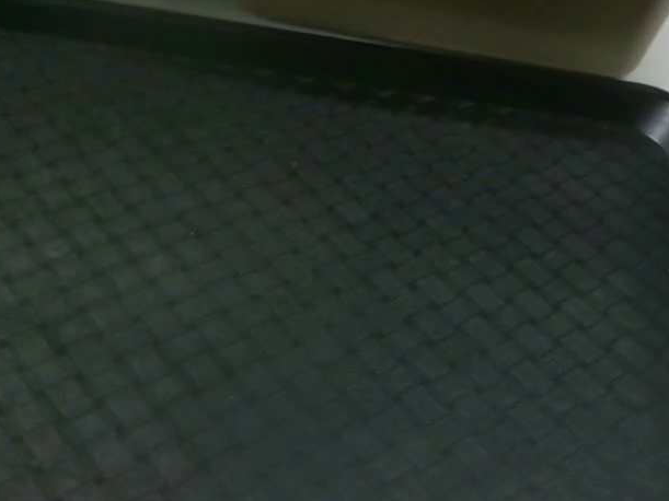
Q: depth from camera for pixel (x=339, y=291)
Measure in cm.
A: It's about 29.4 cm away.
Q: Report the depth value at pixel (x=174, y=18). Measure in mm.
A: Estimated at 383 mm.
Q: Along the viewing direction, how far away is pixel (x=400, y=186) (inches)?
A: Approximately 13.0 in.
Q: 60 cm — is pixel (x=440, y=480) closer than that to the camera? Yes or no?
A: Yes.
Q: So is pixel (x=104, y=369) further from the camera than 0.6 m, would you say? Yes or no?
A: No.
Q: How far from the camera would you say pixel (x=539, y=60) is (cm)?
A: Roughly 39.4 cm from the viewpoint.
